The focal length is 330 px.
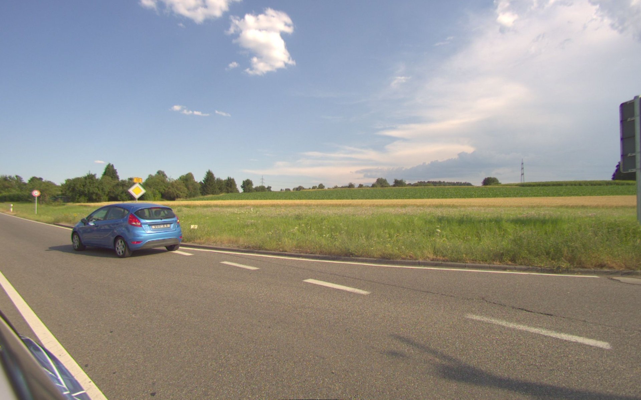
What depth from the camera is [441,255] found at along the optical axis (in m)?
8.52

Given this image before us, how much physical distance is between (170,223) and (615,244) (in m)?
10.3

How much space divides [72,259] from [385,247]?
8.13m

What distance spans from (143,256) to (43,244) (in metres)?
6.67

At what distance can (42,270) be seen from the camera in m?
7.26

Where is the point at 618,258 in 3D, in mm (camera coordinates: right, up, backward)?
(6511, -1241, -7161)

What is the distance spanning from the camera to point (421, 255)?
7.95 m

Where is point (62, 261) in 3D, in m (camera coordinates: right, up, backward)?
(-6.41, -1.54, -8.45)

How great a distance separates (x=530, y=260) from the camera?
7.58 meters

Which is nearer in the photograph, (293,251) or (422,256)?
(422,256)

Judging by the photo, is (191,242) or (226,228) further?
(226,228)

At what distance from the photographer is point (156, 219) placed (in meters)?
8.37

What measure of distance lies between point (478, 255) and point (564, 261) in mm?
1714

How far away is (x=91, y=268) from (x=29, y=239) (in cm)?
890

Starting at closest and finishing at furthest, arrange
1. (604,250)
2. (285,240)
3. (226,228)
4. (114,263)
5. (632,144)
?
(604,250) → (114,263) → (285,240) → (632,144) → (226,228)

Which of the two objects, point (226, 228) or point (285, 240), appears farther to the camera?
point (226, 228)

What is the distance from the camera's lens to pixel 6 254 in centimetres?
963

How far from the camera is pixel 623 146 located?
40.1ft

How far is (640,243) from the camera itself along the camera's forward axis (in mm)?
7656

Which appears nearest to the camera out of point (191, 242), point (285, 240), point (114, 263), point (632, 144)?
point (114, 263)

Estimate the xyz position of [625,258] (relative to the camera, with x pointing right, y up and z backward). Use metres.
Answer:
(6.53, -1.23, -7.01)

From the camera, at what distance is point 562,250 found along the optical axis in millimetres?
7869

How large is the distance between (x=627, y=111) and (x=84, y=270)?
57.9 feet
